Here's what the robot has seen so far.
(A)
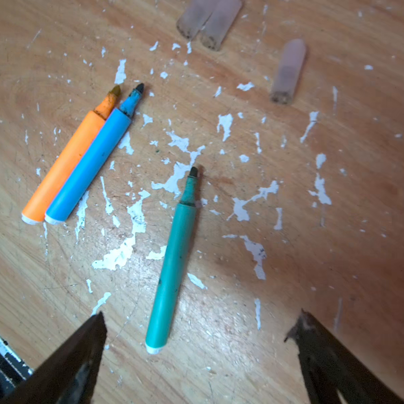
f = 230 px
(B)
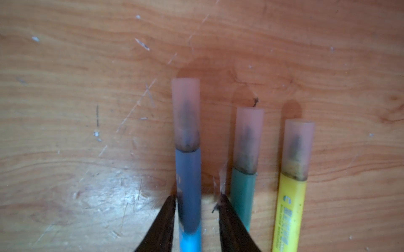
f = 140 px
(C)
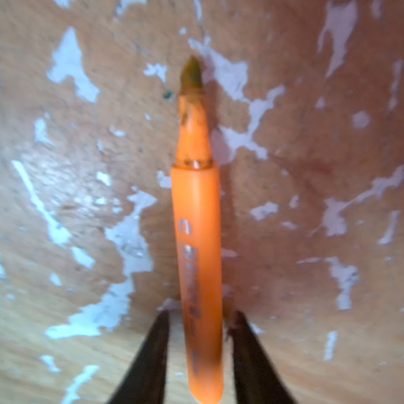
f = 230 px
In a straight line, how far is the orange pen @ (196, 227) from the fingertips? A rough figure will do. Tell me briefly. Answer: approx 2 inches
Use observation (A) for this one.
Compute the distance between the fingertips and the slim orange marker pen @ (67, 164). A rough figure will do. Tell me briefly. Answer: approx 6 inches
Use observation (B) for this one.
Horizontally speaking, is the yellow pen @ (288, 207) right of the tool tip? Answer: Yes.
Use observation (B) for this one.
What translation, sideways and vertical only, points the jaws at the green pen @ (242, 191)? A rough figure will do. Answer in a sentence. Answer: Move 1 inch right and 0 inches up.
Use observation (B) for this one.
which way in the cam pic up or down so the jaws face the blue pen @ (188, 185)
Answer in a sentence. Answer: Move the hand up.
